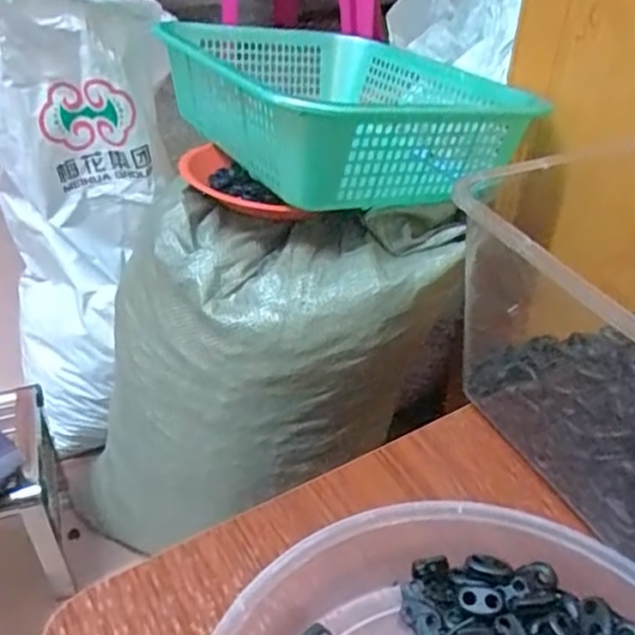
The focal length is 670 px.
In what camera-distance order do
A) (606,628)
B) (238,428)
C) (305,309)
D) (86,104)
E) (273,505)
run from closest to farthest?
(606,628)
(273,505)
(305,309)
(238,428)
(86,104)

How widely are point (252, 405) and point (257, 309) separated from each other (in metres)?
0.097

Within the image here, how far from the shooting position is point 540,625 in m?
0.291

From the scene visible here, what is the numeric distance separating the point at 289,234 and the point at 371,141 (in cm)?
13.1

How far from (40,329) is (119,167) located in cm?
32.3

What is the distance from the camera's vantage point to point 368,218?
619mm

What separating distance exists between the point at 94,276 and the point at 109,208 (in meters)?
0.095

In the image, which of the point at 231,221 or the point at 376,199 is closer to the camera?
the point at 376,199

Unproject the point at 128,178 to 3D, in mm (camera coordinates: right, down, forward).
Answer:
(-229, -168, 809)

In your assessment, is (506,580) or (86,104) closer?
(506,580)

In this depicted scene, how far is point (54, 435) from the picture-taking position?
1002mm

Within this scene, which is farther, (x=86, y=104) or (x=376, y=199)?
(x=86, y=104)

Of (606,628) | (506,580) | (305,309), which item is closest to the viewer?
(606,628)

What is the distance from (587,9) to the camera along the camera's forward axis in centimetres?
57.6

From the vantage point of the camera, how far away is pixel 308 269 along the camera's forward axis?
594 millimetres

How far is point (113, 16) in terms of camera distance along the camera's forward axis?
67.0cm

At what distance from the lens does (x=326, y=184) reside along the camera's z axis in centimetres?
56.0

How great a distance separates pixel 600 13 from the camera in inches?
22.07

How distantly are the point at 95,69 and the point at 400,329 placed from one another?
419 mm

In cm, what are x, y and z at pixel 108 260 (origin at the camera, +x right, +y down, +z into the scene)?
(-26.6, -7.3, 84.9)

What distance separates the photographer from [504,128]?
0.577m

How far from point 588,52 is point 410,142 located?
0.634 ft

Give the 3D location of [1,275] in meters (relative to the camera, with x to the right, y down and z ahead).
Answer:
(-0.963, -0.127, 2.034)
